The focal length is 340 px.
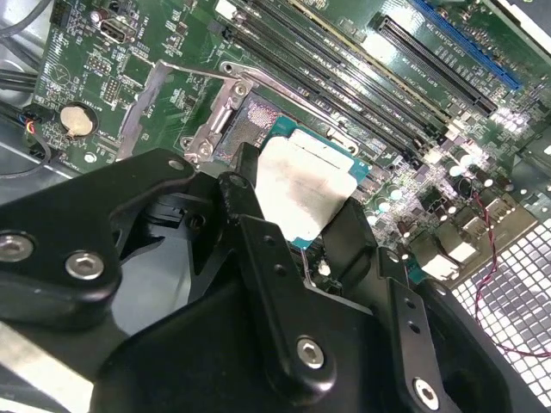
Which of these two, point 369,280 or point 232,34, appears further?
point 232,34

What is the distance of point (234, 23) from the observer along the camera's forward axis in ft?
0.588

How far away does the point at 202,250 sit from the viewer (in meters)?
0.107

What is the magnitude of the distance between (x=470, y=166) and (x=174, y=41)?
20.8 centimetres

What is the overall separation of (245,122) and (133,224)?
0.433ft

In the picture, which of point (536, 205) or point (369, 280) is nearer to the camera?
point (369, 280)

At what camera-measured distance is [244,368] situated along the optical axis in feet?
0.209

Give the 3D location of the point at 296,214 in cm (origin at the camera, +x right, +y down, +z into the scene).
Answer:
(1.0, 0.5, 15.6)

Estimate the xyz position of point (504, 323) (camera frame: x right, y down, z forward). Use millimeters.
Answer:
(206, 107, 301)

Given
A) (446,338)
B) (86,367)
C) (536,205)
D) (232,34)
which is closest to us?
(86,367)

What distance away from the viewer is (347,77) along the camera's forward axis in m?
0.203

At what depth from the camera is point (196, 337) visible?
6.5 centimetres

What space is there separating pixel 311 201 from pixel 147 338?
103mm

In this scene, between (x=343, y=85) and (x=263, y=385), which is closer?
(x=263, y=385)

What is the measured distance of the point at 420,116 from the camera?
0.213m

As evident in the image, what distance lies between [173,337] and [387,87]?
19.3 centimetres

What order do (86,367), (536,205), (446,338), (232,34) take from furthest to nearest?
1. (536,205)
2. (232,34)
3. (446,338)
4. (86,367)

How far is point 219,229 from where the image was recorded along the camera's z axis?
0.103 meters

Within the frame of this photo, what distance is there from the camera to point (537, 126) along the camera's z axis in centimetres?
21.8

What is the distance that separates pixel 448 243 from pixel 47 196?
0.247 meters

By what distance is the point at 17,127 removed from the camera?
0.237m

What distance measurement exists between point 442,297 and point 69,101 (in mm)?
233

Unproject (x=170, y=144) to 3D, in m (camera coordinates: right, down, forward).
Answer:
(-0.070, -0.040, 0.229)
